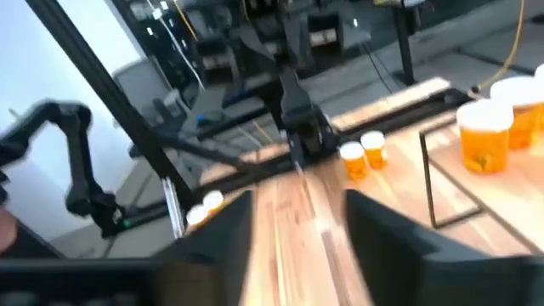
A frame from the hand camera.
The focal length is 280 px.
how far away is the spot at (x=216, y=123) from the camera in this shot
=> around 102.5 centimetres
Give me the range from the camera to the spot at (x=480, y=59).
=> around 248.6 centimetres
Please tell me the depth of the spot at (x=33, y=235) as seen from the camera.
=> around 224.4 centimetres
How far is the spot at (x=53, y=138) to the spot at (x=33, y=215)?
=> around 71.5 centimetres
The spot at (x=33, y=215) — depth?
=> around 239.7 centimetres
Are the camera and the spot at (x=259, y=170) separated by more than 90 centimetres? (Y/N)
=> N
